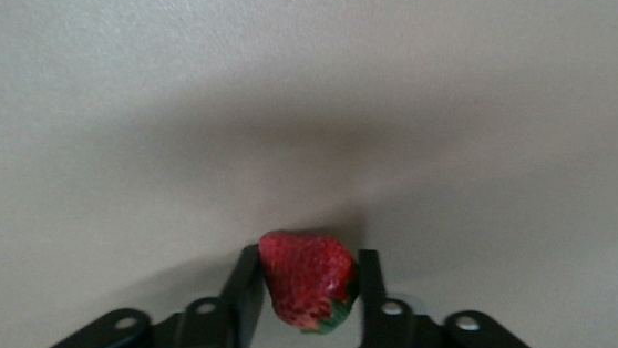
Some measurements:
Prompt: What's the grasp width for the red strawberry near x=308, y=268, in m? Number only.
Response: 0.029

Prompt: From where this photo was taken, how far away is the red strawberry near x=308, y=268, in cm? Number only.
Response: 13.4

